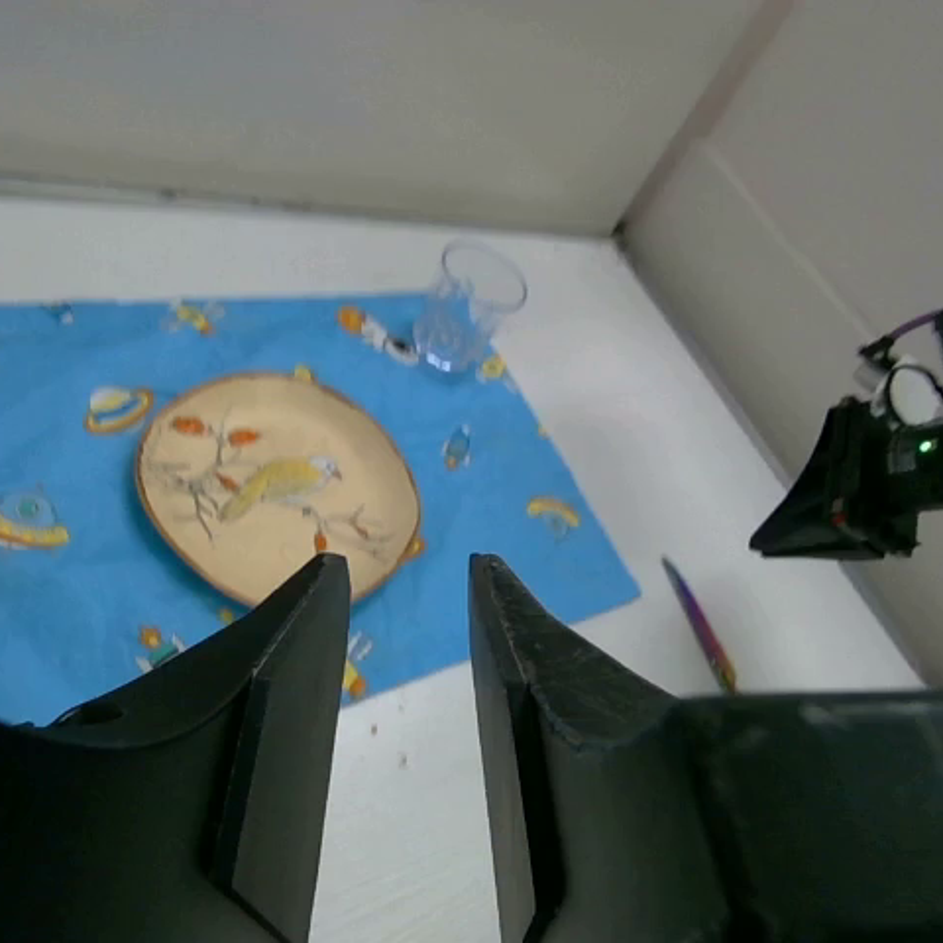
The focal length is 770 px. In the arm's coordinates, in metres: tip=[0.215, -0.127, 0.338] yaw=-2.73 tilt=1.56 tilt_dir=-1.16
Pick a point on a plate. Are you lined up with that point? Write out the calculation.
Plate: at (264, 470)
Spot straight below the gripper: (165, 887)
Error right in the picture ≈ 0.014 m
Error up in the picture ≈ 0.271 m
Picture right, in the arm's axes = (cos(yaw), sin(yaw)) = (cos(-2.73), sin(-2.73)) = (-0.916, -0.400)
Picture up, in the arm's axes = (-sin(yaw), cos(yaw)) = (0.400, -0.916)
Move = error right · picture right + error up · picture up = 0.014 · (-0.916, -0.400) + 0.271 · (0.400, -0.916) = (0.096, -0.254) m
Goal = tip + move = (0.215, -0.127) + (0.096, -0.254) = (0.311, -0.381) m
Length of the move = √(0.096² + (-0.254)²) = 0.272 m
Lined up (within 0.02 m)? 0.272 ≥ 0.02, so no
